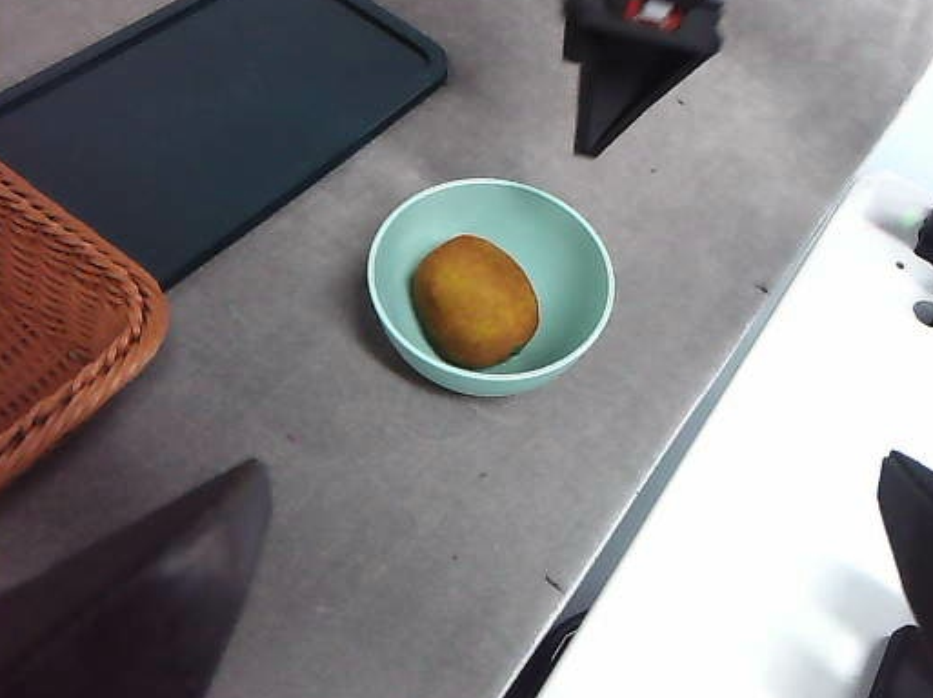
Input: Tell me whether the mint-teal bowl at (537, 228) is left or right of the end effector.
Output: Left!
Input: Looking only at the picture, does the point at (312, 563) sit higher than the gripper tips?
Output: No.
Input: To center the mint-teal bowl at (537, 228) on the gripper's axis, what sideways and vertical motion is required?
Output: You'd move 2.3 cm left and 6.2 cm down.
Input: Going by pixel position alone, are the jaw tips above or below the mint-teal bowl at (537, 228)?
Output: The jaw tips appear below the mint-teal bowl at (537, 228) in the image.
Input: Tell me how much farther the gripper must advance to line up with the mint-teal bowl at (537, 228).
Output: Roughly 33.1 cm ahead of the tips.
